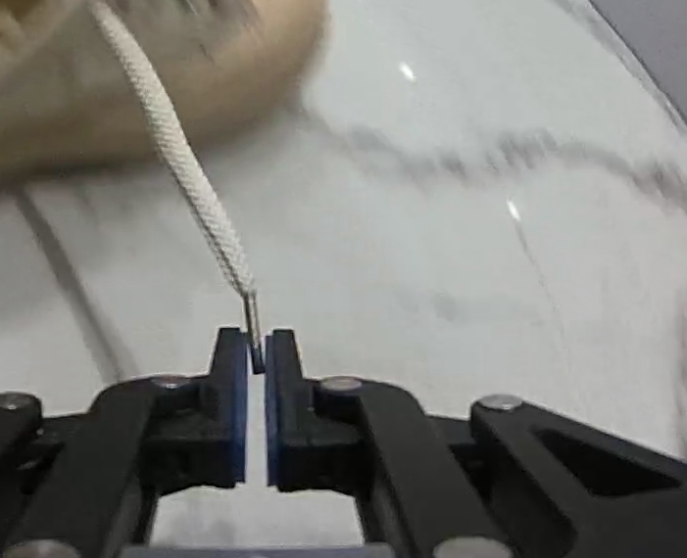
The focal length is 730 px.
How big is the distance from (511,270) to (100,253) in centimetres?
18.9

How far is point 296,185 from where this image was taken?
29.9cm

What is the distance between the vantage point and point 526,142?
15.40 inches

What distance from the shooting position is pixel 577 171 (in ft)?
1.329

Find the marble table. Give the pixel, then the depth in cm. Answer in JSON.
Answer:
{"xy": [468, 200], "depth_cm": 34.7}

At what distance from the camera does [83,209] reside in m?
0.246

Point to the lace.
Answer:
[165, 121]

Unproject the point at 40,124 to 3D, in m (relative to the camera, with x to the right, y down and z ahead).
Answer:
(-0.088, -0.044, 0.198)

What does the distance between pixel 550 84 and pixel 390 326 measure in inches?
8.88

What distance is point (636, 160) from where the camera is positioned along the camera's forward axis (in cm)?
44.6

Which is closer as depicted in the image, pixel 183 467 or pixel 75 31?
pixel 183 467

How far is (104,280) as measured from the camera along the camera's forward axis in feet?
0.787

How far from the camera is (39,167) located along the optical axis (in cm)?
23.7

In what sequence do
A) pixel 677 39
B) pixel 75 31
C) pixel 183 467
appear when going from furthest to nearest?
1. pixel 677 39
2. pixel 75 31
3. pixel 183 467

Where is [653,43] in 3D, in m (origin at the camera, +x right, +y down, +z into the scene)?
(0.667, -0.471, 1.399)

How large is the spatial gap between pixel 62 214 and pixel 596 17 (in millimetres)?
440

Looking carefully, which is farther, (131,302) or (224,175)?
(224,175)

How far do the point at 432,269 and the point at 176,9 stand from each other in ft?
0.522

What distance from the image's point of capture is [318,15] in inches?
10.54
